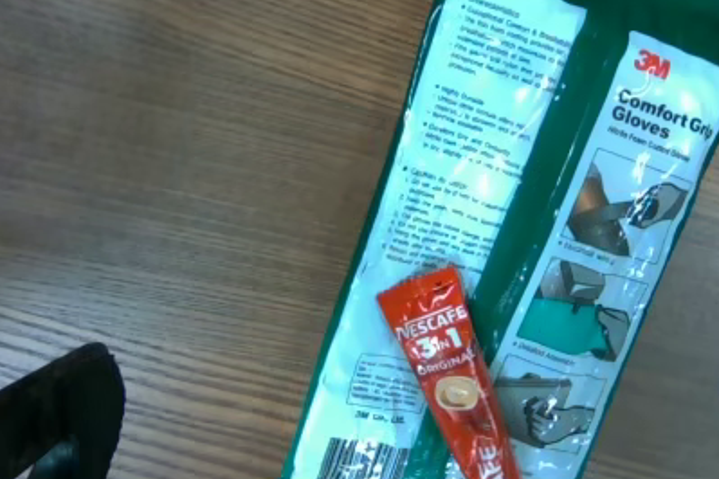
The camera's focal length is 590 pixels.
### In the hand cam, gripper up or down to aim squarely at the package near (599, 20)?
Options: down | up
up

### I need the approach-axis distance from the fingertips to the red packet.
Options: 7 cm | 12 cm
12 cm

### Would the hand remain short of the package near (599, 20) following a 7 cm forward move along its axis?
Options: Yes | No
Yes

### Looking at the gripper, is the package near (599, 20) off to its left or its right?
Options: right | left
right

